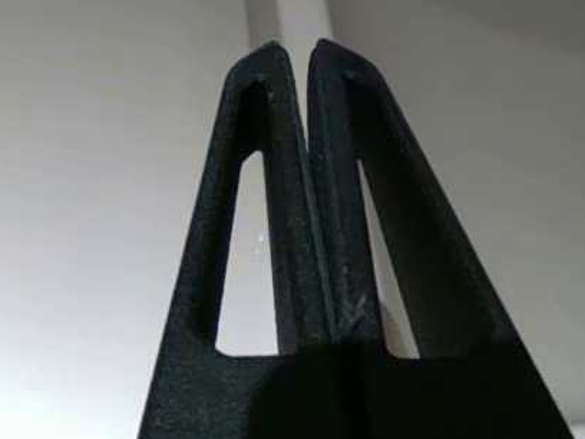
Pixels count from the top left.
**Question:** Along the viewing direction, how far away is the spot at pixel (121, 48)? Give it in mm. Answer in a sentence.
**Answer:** Judging by eye, the spot at pixel (121, 48) is 344 millimeters from the camera.

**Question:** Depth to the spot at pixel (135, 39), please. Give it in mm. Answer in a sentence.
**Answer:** The image puts the spot at pixel (135, 39) at a depth of 347 millimeters.

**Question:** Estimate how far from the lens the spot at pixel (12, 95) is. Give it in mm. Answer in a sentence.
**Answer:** In this image, the depth of the spot at pixel (12, 95) is roughly 332 millimeters.

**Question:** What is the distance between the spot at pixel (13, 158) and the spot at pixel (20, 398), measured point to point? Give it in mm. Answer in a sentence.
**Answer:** The distance from the spot at pixel (13, 158) to the spot at pixel (20, 398) is 88 millimeters.

